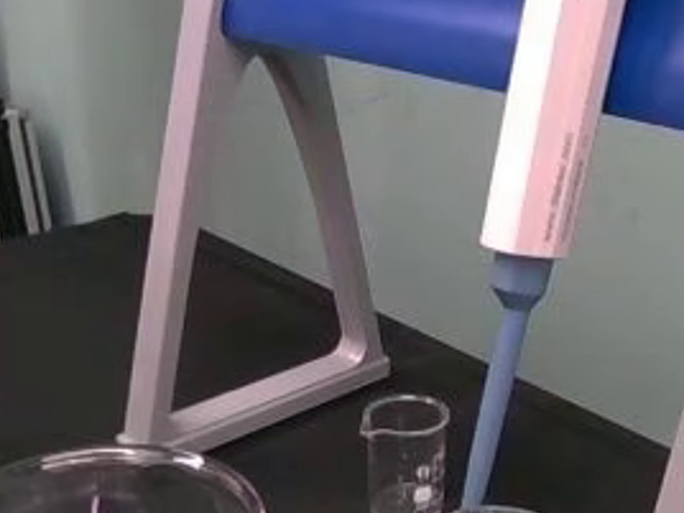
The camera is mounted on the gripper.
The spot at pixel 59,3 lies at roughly 1.56 metres from the camera.
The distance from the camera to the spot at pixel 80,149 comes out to 1.65 metres.
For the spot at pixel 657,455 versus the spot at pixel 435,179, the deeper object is the spot at pixel 435,179.
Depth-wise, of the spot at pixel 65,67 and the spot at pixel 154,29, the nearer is the spot at pixel 154,29.
